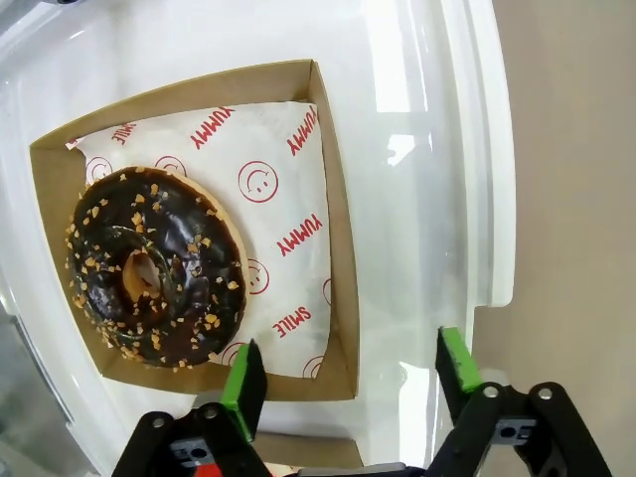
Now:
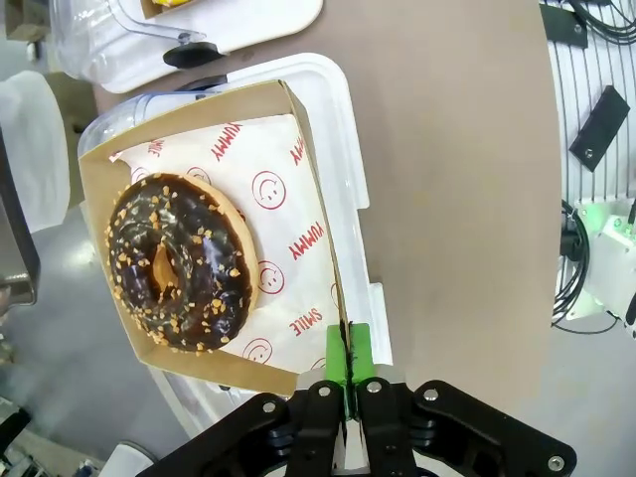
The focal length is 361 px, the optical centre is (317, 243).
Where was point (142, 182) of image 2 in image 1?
moved
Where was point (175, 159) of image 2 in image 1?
moved
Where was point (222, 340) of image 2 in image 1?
moved
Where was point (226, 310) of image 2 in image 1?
moved
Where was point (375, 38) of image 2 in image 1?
out of view
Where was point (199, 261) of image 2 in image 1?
moved
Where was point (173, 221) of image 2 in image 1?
moved
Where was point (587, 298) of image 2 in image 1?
out of view
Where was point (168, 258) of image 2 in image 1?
moved
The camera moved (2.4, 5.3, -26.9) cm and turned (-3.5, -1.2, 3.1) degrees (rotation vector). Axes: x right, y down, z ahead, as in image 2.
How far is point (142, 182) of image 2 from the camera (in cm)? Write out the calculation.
Same point in image 1: it moved, so can't triangulate
Depth ≈ 15.2 cm
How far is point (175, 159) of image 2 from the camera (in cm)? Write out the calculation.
Same point in image 1: it moved, so can't triangulate
Depth ≈ 16.0 cm
